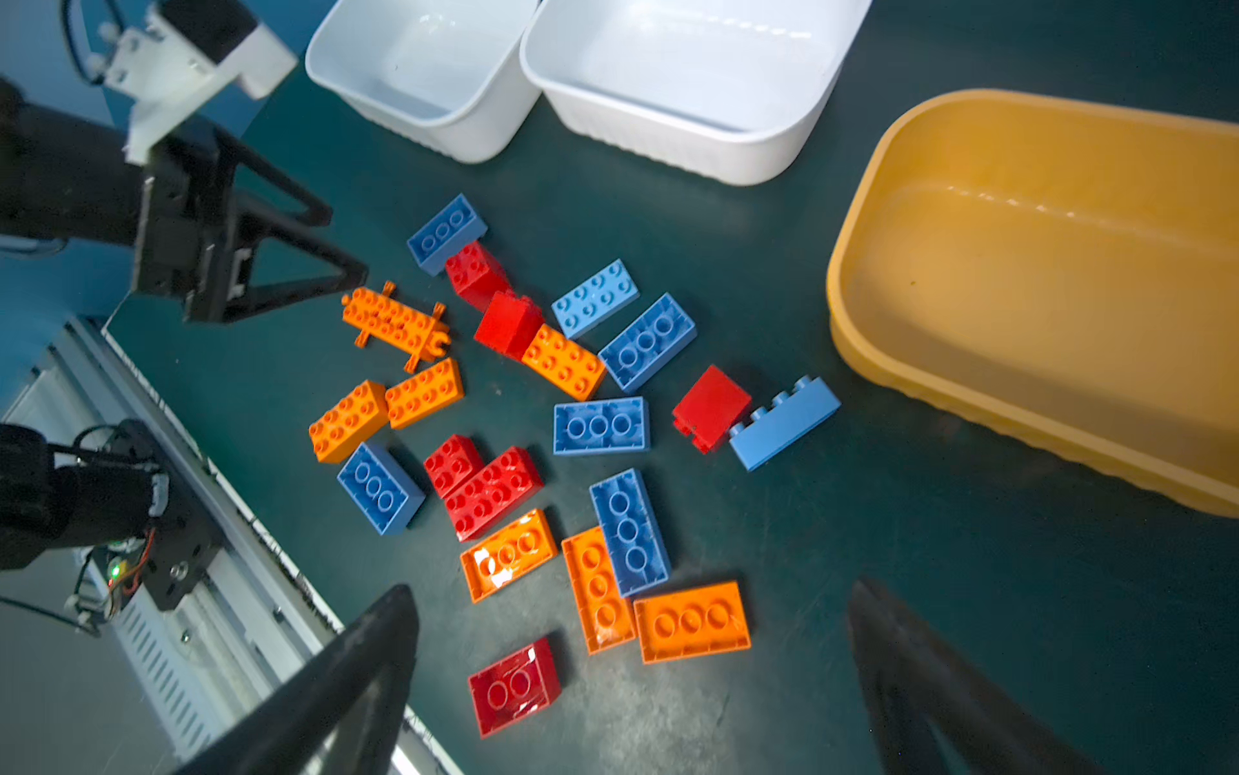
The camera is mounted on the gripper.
required jaw opening for the light blue brick at column 381, row 488: 0.043 m.
range to the light blue brick at column 381, row 488: 0.336 m.
farther object (the white rounded plastic tub at column 699, row 84 | the yellow plastic tub at column 1034, row 272): The white rounded plastic tub.
